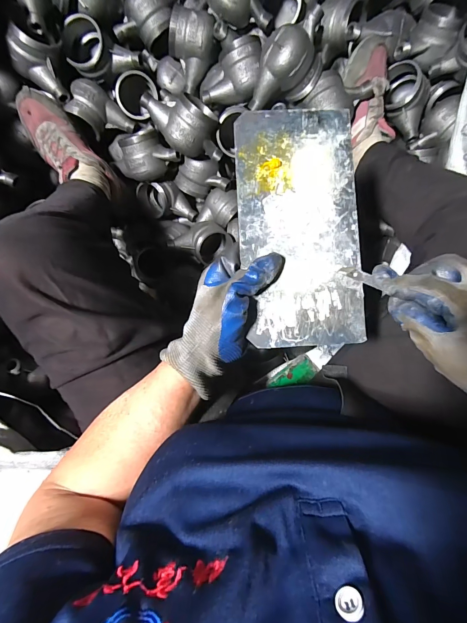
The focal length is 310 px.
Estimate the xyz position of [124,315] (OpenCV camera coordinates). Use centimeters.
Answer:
(-10.8, 0.4, 30.3)

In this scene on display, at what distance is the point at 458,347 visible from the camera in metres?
0.228

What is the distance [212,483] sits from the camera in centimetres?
18.3

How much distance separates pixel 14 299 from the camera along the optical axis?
261 millimetres

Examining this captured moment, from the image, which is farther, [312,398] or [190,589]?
[312,398]

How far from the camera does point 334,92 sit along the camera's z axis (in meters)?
0.501

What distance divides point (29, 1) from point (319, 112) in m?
0.490

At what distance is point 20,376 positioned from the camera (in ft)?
1.629

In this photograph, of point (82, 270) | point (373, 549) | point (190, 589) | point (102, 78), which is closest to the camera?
point (190, 589)

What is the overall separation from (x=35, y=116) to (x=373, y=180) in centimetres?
57.9

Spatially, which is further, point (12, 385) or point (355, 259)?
point (12, 385)

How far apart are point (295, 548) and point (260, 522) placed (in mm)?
20

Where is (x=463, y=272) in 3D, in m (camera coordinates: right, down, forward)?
(0.177, -0.030, 0.236)

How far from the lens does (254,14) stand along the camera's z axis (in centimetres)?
51.4

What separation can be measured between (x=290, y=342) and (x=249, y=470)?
0.141 m

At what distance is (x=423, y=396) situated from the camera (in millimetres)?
349

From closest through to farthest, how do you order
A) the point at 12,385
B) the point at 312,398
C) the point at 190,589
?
the point at 190,589 → the point at 312,398 → the point at 12,385

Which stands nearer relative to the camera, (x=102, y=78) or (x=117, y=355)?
(x=117, y=355)

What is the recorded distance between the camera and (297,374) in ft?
1.484

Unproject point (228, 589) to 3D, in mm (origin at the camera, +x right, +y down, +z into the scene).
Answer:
(-2, 114, 126)

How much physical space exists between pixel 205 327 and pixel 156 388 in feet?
0.242

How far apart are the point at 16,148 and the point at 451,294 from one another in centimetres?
71.2

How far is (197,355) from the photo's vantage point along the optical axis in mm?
280
